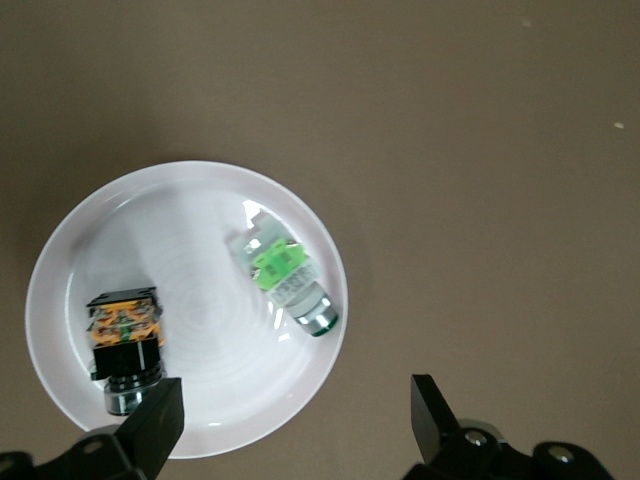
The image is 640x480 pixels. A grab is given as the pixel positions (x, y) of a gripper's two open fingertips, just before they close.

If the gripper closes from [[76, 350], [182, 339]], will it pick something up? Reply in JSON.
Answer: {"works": true}

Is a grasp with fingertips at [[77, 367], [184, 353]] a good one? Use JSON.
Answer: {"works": true}

